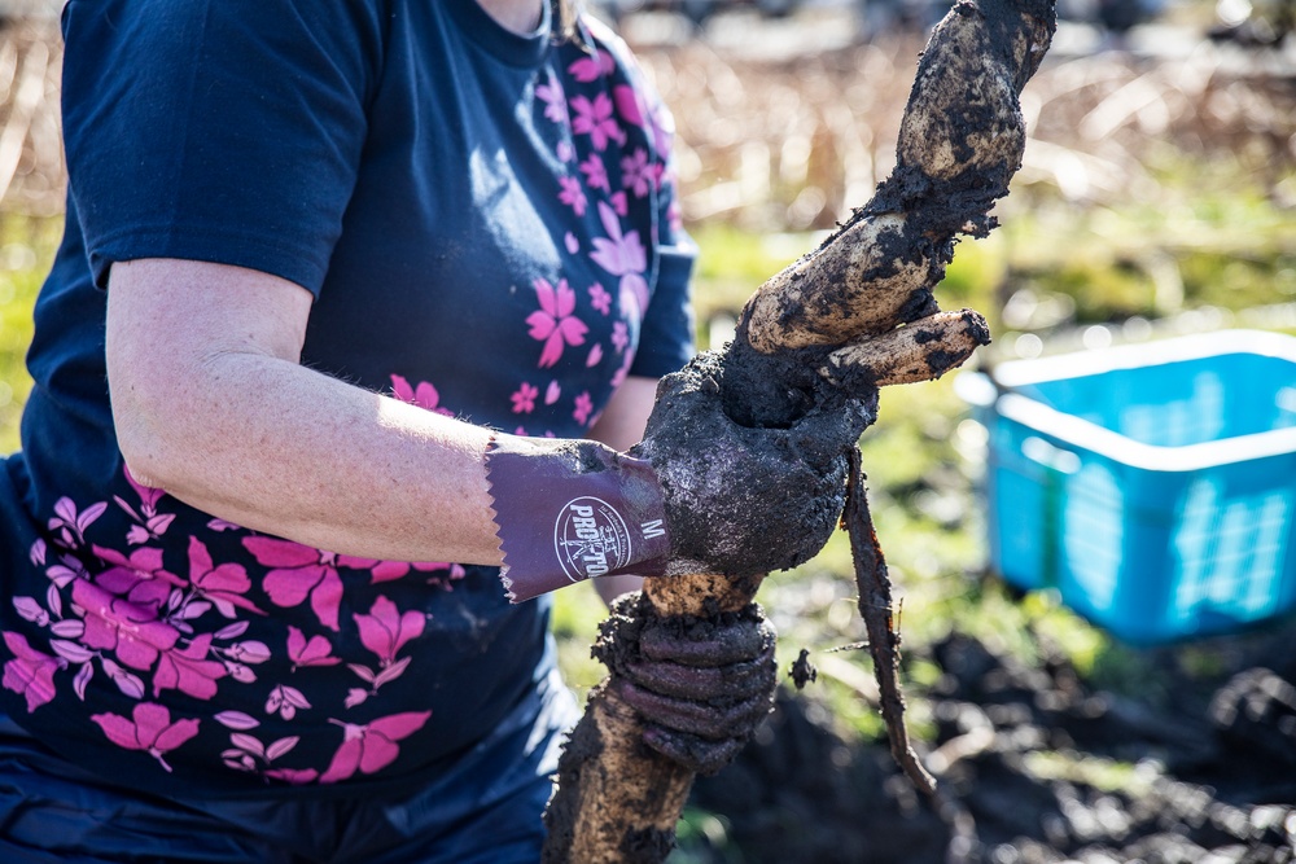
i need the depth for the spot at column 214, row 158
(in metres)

0.910

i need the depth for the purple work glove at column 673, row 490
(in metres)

0.940

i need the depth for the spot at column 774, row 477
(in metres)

0.949

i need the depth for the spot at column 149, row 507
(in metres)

1.030

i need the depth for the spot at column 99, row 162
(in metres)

0.929

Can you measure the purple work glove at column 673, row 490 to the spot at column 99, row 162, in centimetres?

35.2

